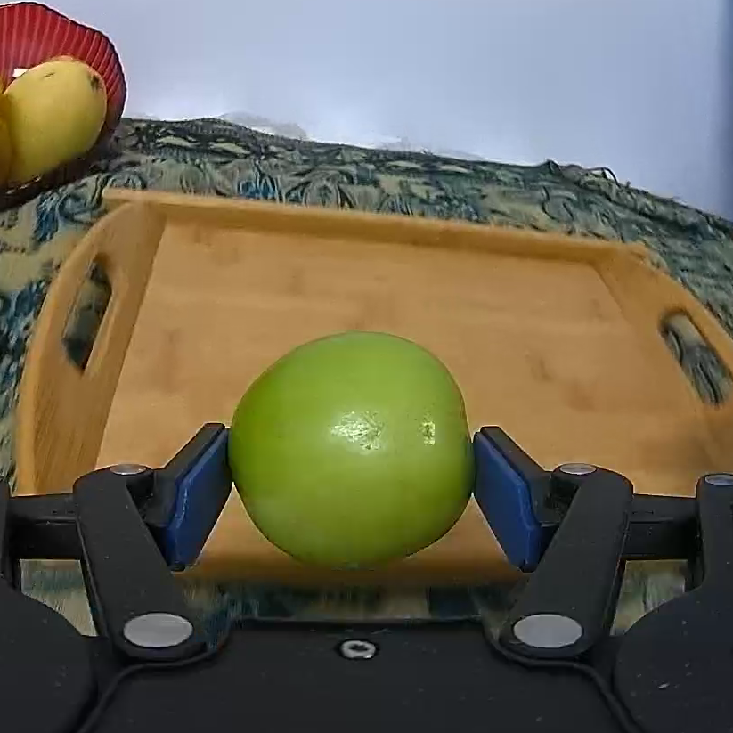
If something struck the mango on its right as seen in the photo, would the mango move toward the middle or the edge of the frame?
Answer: The edge.
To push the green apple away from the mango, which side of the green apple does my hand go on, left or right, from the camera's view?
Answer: Left.
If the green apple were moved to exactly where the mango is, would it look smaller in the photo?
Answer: Yes.
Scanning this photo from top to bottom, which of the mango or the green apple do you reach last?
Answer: The green apple.
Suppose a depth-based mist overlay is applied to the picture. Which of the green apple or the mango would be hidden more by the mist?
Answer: The mango.
